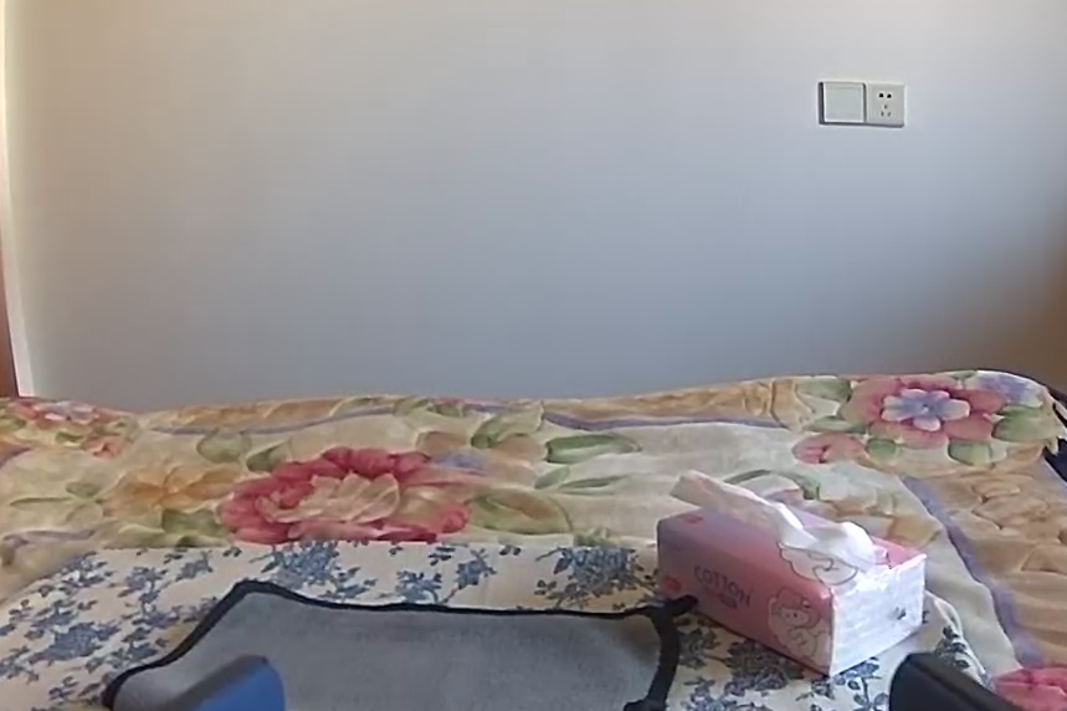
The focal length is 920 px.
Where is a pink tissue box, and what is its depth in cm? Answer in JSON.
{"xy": [817, 609], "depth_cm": 49.0}
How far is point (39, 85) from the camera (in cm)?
172.8
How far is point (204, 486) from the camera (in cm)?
90.9
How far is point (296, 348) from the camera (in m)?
1.878
